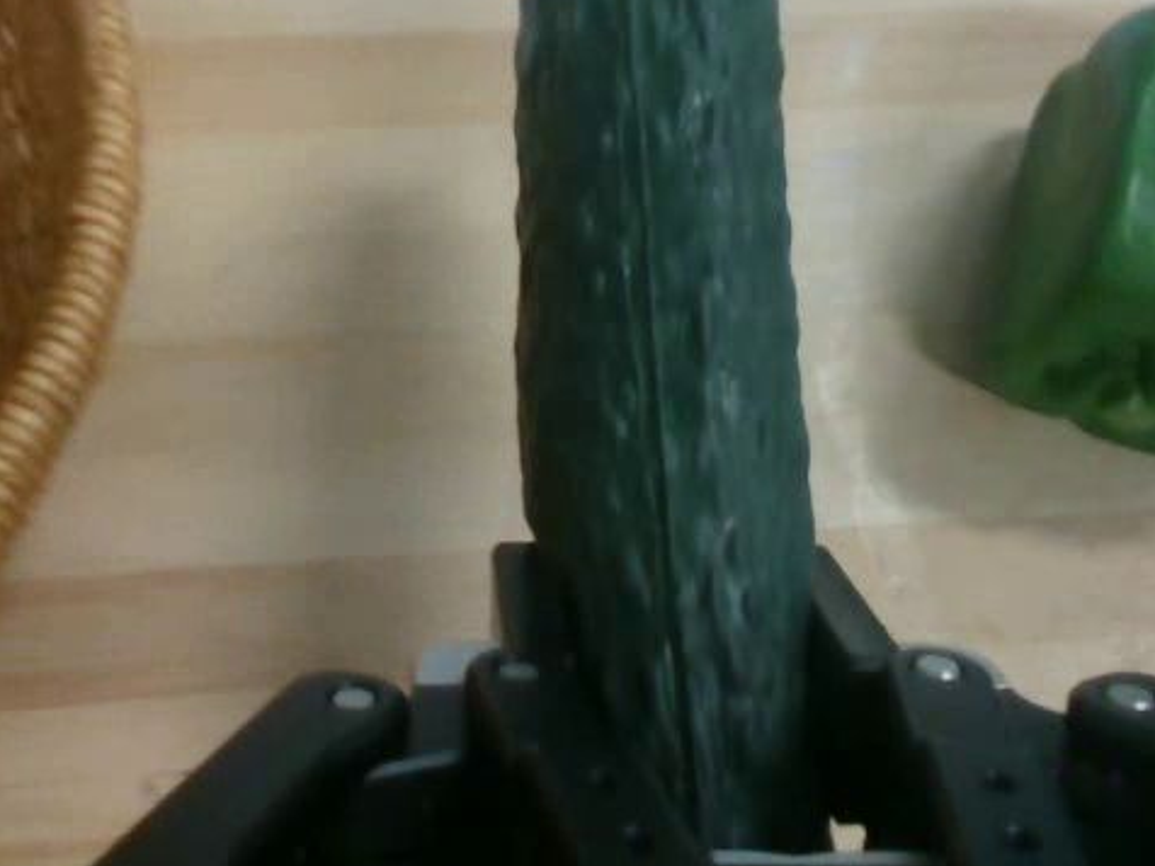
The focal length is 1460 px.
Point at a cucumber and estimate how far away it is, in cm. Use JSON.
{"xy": [656, 338], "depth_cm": 15.3}
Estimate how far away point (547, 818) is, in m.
0.109
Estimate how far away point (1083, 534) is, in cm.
30.2
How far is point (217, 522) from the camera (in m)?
0.289
